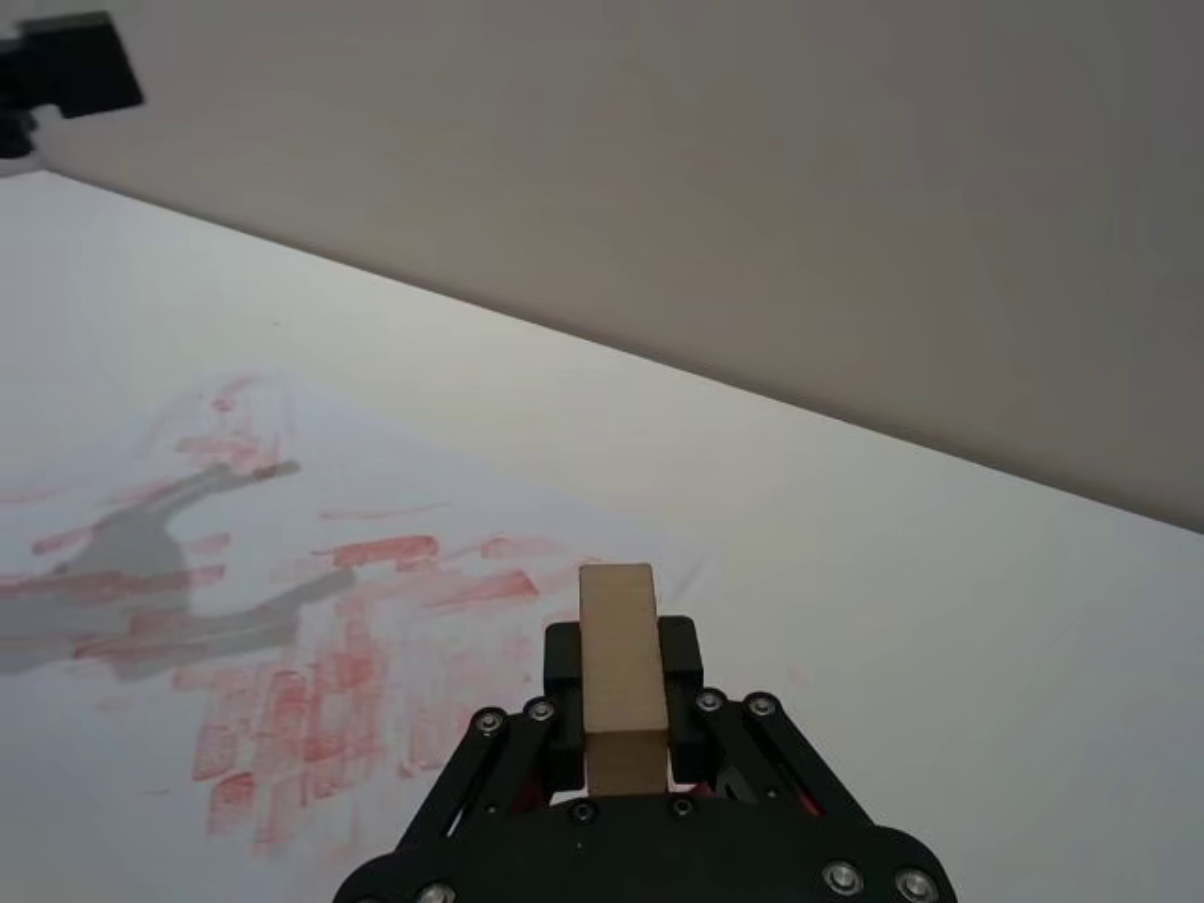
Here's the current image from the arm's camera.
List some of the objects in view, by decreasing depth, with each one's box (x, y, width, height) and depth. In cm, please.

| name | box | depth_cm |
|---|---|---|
| white paper sheet | [0, 374, 704, 529] | 26.2 |
| black plastic part | [0, 13, 143, 145] | 16.9 |
| black plastic part | [544, 623, 41, 169] | 13.4 |

